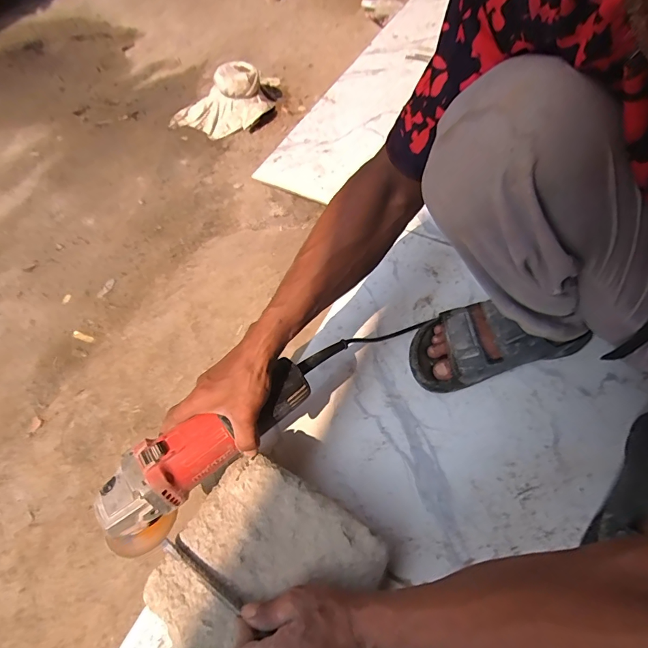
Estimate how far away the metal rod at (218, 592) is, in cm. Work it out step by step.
Endpoints: (169, 539), (267, 636)
Real size ≈ 13.9 cm
Size in the image = √((267 − 169)² + (636 − 539)²) = 138 px
Focal length ≈ 390 px
Depth = focal length × real size ÷ size in the image = 390 × 13.9 ÷ 138 = 39.3 cm
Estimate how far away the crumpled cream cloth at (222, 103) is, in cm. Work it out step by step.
Endpoints: (169, 126), (279, 82)
Real size ≈ 39.0 cm
Size in the image = √((279 − 169)² + (126 − 82)²) = 118 px
Depth = focal length × real size ÷ size in the image = 390 × 39.0 ÷ 118 = 128.9 cm
